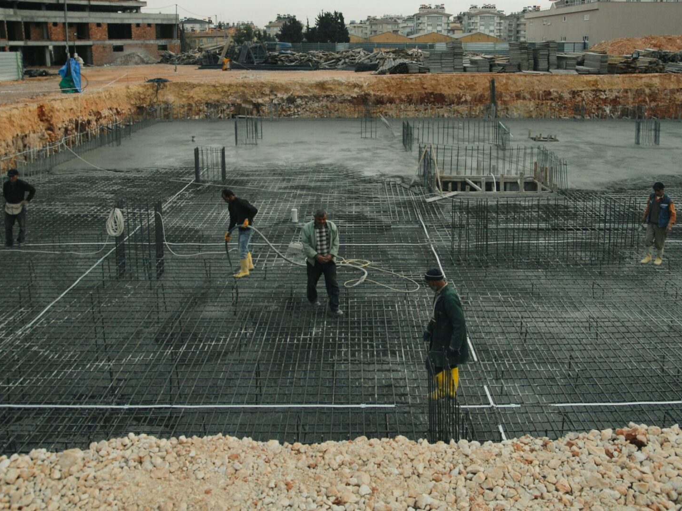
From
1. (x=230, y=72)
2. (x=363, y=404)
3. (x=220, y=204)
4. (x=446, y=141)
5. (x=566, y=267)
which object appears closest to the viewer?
(x=363, y=404)

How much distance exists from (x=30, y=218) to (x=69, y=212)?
58 cm

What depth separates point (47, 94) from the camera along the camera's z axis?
61.9ft

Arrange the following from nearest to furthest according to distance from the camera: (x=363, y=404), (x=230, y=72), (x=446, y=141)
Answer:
(x=363, y=404) → (x=446, y=141) → (x=230, y=72)

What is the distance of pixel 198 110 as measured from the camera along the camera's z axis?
23570 mm

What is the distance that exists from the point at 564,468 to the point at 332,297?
10.8ft

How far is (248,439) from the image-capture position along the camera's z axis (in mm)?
4774

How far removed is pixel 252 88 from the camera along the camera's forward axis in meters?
24.2

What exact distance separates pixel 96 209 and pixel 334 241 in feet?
18.8

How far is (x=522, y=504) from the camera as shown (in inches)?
160

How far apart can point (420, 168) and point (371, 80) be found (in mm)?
11421

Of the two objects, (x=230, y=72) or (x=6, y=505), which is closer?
(x=6, y=505)

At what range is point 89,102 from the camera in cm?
1905

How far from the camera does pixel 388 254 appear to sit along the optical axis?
30.2 feet

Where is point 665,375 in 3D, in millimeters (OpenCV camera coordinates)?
(2742, 1014, 5841)

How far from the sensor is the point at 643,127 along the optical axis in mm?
19975

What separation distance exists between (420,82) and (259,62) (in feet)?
33.7

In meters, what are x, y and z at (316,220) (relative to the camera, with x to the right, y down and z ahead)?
(-0.25, -0.35, 7.09)

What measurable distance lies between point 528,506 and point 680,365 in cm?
276

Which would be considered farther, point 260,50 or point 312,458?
point 260,50

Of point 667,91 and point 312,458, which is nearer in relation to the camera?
point 312,458

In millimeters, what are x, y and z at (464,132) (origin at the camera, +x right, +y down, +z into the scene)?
(3556, -3543, 19985)

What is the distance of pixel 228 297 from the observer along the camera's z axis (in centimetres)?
778
